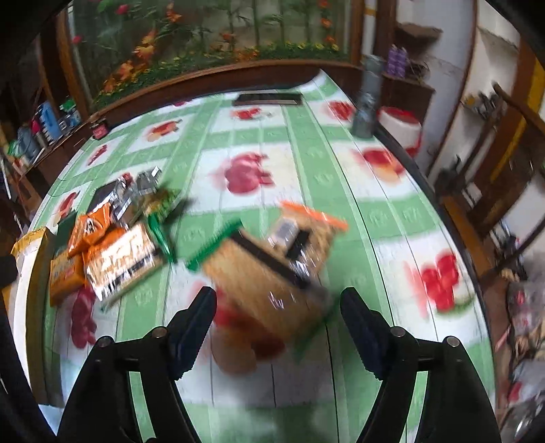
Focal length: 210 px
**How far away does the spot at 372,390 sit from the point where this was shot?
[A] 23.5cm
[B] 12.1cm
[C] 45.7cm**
B

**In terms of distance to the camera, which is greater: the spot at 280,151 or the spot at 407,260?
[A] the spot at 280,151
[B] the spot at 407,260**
A

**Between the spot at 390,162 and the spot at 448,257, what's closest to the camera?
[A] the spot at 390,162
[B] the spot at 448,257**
B

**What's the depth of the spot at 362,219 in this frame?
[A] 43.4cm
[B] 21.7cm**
B

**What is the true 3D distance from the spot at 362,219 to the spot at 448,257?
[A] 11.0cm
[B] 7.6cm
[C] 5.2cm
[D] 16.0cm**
A

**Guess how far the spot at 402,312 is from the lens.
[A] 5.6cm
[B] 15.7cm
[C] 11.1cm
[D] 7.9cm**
B

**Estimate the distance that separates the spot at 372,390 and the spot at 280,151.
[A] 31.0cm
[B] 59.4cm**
A

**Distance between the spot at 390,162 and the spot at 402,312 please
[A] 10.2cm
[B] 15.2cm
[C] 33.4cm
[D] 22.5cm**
D

